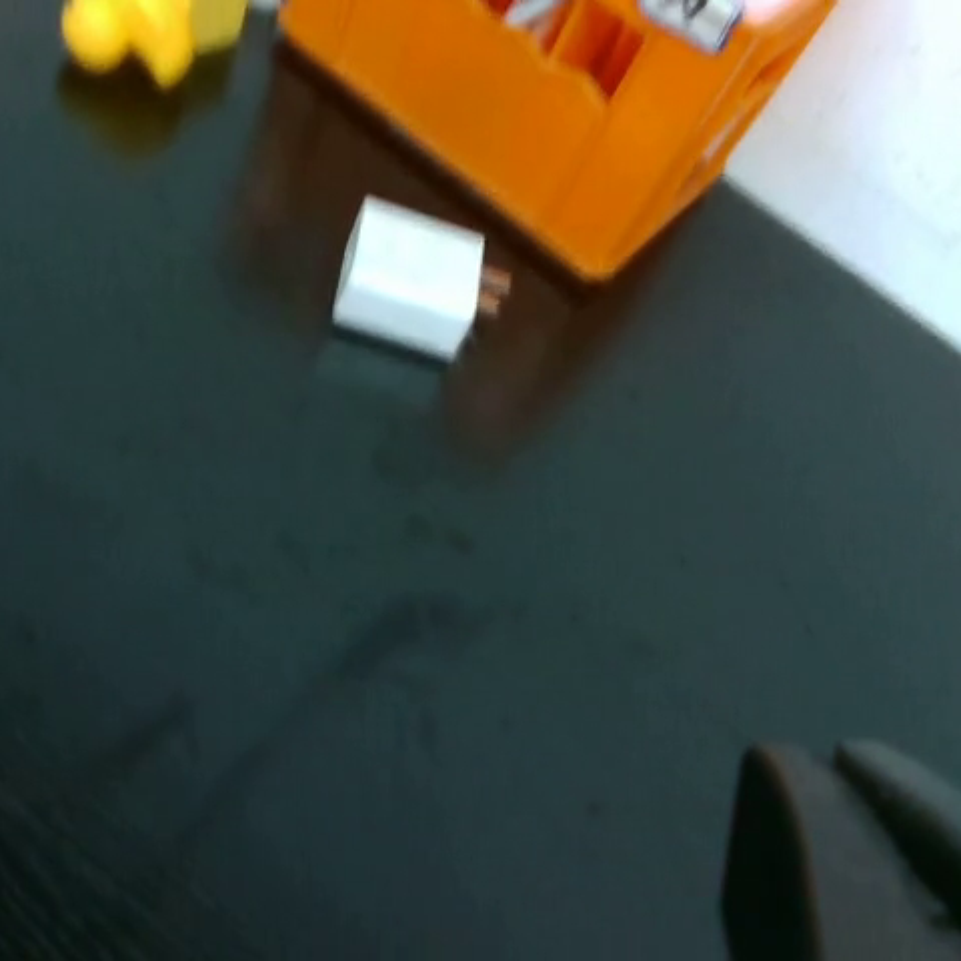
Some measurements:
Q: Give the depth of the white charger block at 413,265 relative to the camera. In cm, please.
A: 48 centimeters
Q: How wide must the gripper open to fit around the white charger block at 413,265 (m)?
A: 0.05 meters
